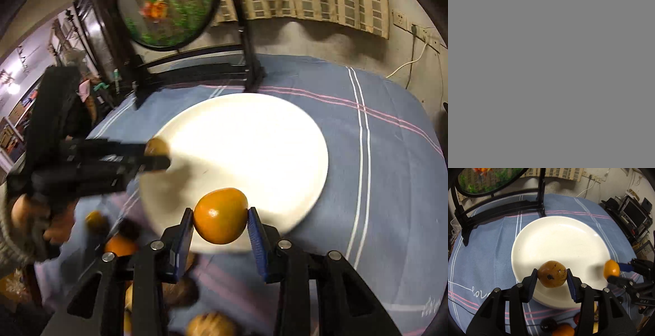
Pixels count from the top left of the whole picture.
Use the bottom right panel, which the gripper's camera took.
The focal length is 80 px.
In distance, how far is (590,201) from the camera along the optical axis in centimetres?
41.7

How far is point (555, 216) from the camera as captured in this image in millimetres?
239

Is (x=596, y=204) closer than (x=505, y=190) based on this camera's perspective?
Yes

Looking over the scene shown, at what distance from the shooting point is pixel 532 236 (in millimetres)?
206

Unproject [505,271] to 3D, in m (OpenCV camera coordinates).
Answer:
(-0.108, 0.051, 0.160)

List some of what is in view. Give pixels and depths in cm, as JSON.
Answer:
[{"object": "smooth orange round fruit", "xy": [611, 270], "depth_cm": 10.8}, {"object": "large white round plate", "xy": [559, 240], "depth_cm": 22.2}]

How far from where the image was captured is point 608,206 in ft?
2.46

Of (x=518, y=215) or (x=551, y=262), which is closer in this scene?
(x=551, y=262)

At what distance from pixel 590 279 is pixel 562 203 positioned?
0.35 metres

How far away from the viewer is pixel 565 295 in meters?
0.14

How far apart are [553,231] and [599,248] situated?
0.490ft

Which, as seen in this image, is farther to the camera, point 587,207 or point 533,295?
point 587,207

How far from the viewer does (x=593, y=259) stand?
20.3cm

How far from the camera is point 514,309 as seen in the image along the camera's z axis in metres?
0.04

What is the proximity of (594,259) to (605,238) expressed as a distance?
0.401 feet

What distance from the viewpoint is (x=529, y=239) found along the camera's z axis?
20.0 cm

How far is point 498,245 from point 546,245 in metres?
0.14

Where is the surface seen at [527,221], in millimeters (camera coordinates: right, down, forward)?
(-83, -100, 261)
